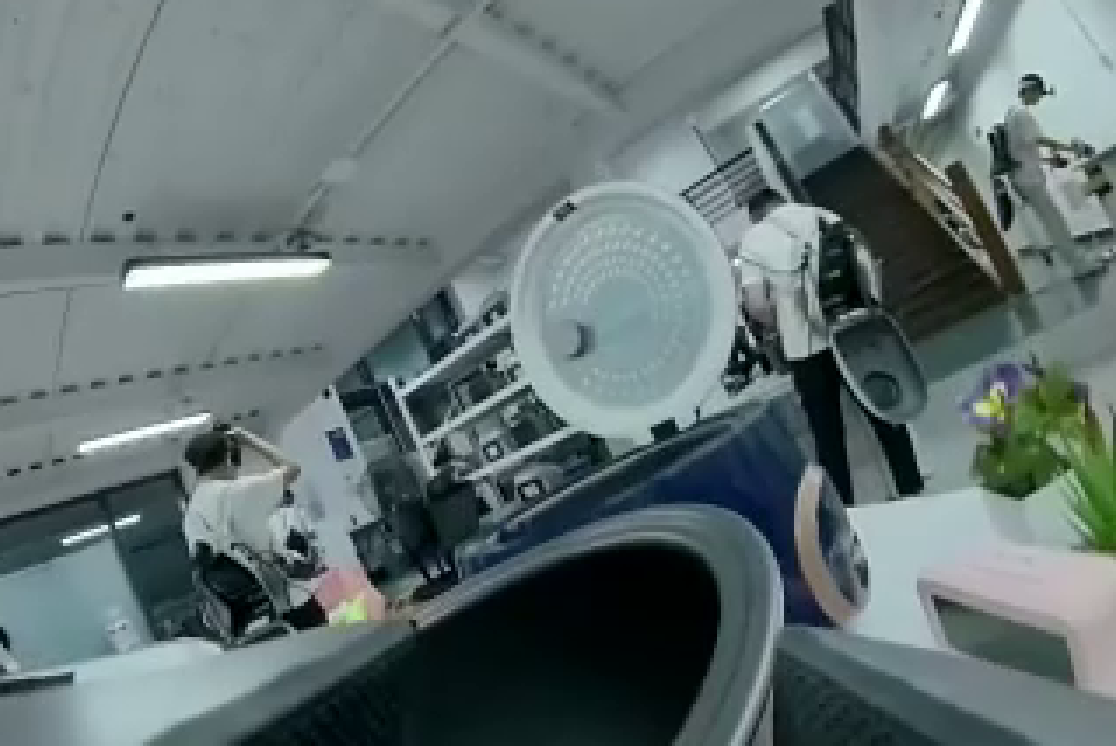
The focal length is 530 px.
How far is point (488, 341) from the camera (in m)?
3.681
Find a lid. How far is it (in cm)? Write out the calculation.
Location: (627, 306)
Edge pixels: (622, 183), (622, 432)
Size in pixels = 432 - 183 = 249 px
Physical size ≈ 25.8 cm
Distance from the camera = focal length · physical size / size in pixels = 530 · 25.8 / 249 = 54.9 cm
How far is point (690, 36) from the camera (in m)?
2.944
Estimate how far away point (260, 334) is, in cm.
403.3
